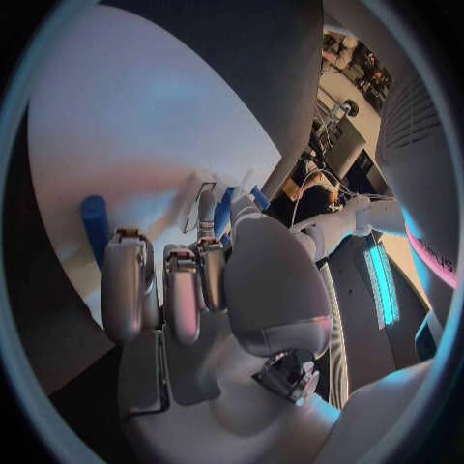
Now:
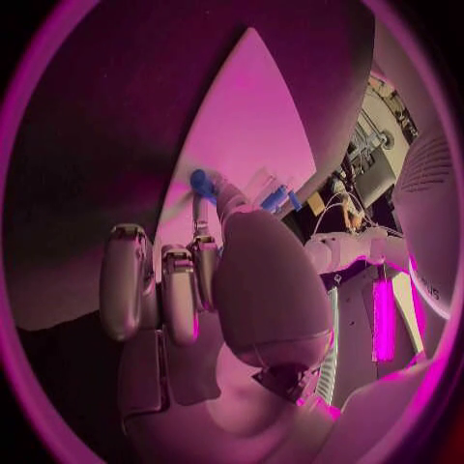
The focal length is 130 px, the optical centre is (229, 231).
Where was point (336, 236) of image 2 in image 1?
[317, 220]
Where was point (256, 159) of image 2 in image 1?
[172, 171]
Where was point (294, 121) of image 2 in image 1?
[218, 94]
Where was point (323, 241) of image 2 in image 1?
[303, 230]
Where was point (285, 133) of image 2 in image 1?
[209, 118]
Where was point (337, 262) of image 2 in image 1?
[323, 248]
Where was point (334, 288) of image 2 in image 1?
[325, 264]
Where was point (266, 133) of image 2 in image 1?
[167, 129]
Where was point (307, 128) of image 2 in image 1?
[249, 101]
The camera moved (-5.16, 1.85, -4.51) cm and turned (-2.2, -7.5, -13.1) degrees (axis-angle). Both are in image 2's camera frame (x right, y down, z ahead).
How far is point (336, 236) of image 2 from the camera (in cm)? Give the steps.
Same point in image 1: (317, 220)
Lens distortion: too large to triangulate
Estimated depth ≈ 35.9 cm
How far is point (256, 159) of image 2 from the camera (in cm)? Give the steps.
Same point in image 1: (172, 171)
Lens distortion: too large to triangulate
Estimated depth ≈ 13.5 cm
